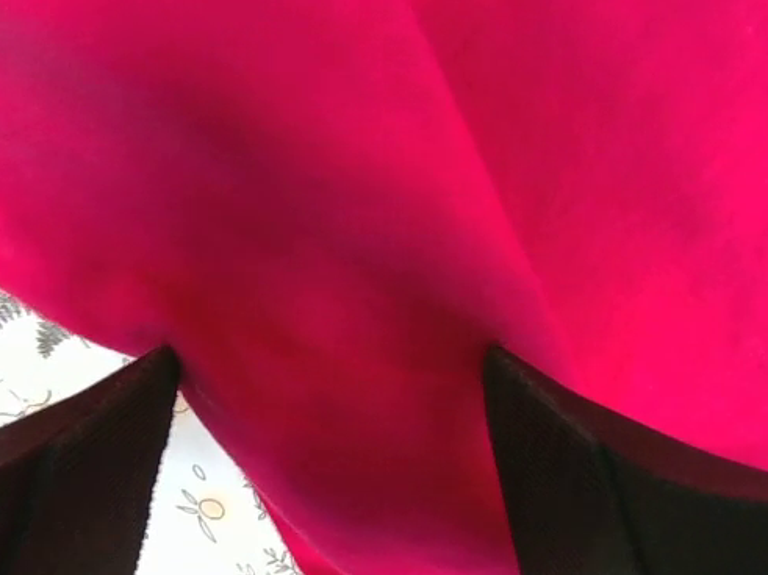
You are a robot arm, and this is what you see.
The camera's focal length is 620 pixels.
### how far r the fingers from the red cloth at (327,146)
In centimetres, please.
5.0 cm

